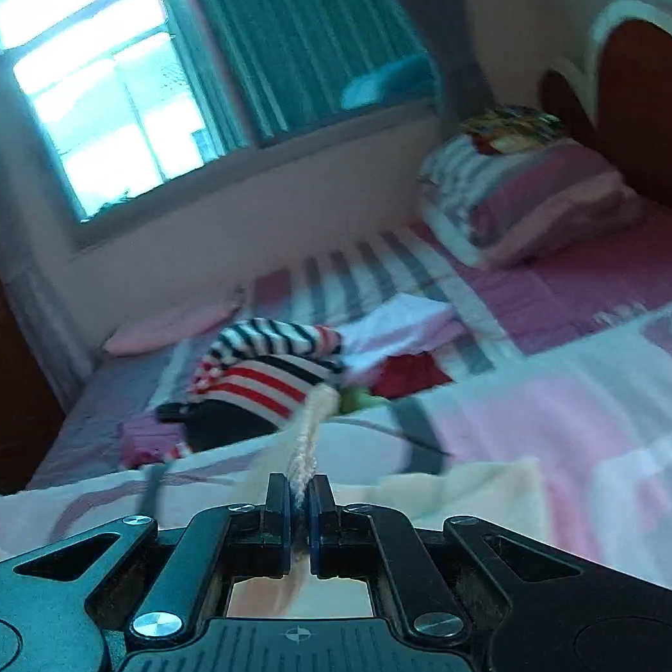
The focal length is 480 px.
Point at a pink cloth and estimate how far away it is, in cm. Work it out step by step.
Pixel: (186, 319)
Endpoints: (103, 350), (243, 299)
Apparent size = √((243 − 103)² + (350 − 299)²) = 149 px
True size ≈ 53.7 cm
Depth = focal length × true size ÷ apparent size = 480 × 53.7 ÷ 149 = 173.0 cm
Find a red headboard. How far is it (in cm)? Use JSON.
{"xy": [617, 111], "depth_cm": 103.8}
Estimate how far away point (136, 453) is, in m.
0.928
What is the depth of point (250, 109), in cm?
162.3
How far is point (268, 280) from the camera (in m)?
1.742
